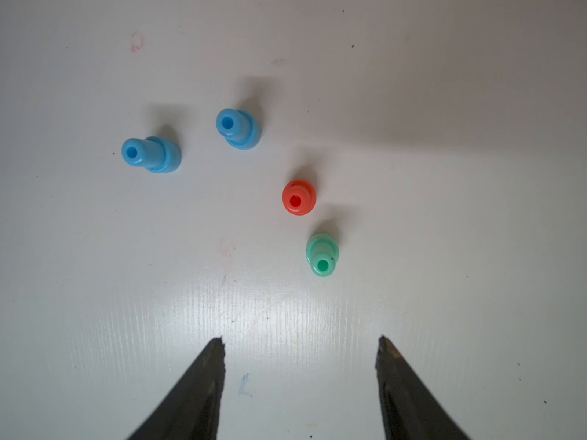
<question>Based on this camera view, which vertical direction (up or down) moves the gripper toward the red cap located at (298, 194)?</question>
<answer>up</answer>
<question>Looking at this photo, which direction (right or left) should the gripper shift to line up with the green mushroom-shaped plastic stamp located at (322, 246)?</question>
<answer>right</answer>
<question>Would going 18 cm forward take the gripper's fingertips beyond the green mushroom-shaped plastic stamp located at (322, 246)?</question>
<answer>yes</answer>
